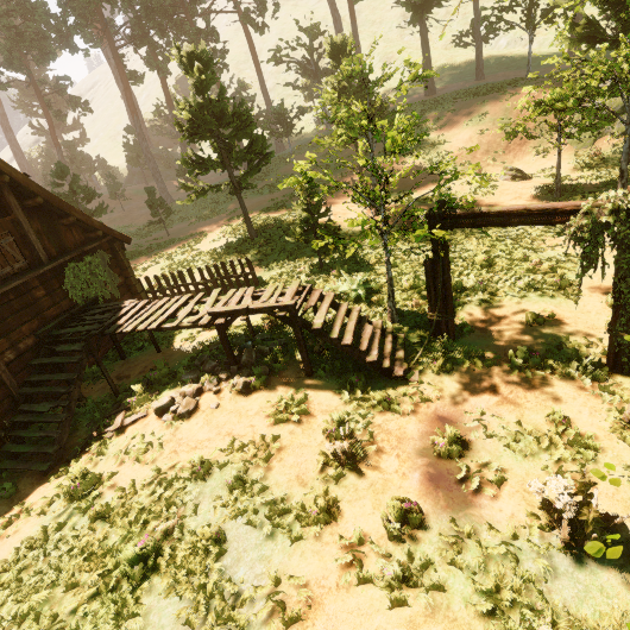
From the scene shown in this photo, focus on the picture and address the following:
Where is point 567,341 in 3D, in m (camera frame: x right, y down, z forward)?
(5.95, 0.61, 8.93)

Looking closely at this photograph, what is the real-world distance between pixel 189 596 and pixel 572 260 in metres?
13.1

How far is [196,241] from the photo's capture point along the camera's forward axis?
22.3 metres

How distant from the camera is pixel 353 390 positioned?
8870 millimetres

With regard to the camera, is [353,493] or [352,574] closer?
[352,574]

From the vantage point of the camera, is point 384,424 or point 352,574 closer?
point 352,574

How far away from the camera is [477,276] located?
12226 mm

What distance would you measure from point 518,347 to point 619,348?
182 cm

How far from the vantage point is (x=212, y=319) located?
30.6 feet

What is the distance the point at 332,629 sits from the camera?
5112 millimetres

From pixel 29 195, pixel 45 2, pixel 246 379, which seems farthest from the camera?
pixel 45 2

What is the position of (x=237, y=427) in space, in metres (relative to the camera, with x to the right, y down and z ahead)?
(-1.72, 2.47, 8.55)

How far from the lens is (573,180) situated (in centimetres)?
1935

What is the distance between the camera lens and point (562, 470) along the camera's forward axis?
6.37 metres

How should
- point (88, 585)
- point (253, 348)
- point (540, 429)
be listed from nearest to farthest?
point (88, 585)
point (540, 429)
point (253, 348)

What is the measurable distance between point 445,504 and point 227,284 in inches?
494

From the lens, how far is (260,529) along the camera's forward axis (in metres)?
6.52

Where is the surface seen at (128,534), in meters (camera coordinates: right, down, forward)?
(-3.30, 3.89, 6.97)

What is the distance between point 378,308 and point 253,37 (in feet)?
249

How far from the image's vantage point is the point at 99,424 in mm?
9884

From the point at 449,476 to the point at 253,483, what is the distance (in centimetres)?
357

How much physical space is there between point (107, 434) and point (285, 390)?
178 inches

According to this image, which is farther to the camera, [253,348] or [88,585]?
[253,348]
